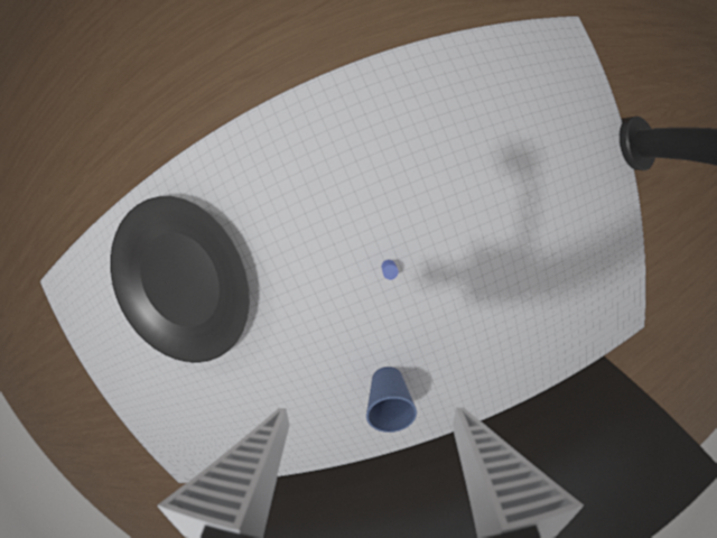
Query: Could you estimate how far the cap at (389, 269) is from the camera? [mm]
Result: It's roughly 356 millimeters from the lens.
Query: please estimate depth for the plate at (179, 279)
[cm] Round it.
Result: Depth: 39 centimeters.
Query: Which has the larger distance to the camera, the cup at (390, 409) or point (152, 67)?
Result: My answer is point (152, 67).
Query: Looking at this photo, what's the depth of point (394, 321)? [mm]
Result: The depth is 405 millimeters.
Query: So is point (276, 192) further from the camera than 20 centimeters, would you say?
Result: yes
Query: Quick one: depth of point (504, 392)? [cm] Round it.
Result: Maybe 44 centimeters.
